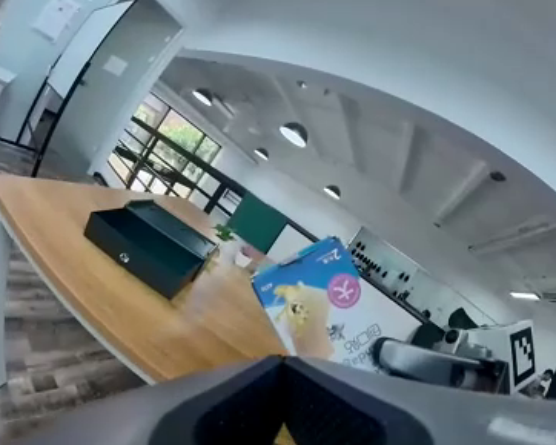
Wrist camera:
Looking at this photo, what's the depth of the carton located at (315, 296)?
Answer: The camera is 6.8in from the carton located at (315, 296).
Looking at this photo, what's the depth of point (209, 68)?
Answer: The camera is 206.0in from point (209, 68).
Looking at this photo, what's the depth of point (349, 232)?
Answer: The camera is 301.7in from point (349, 232).
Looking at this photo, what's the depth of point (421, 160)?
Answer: The camera is 169.1in from point (421, 160).
